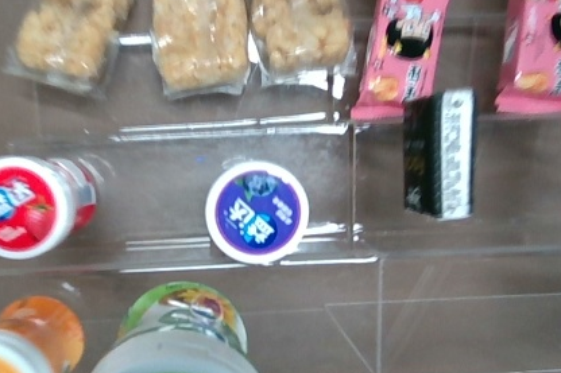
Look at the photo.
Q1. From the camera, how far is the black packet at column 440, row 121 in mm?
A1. approximately 296 millimetres

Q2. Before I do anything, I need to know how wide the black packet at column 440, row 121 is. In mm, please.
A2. approximately 45 millimetres

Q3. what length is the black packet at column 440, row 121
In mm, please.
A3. approximately 73 millimetres

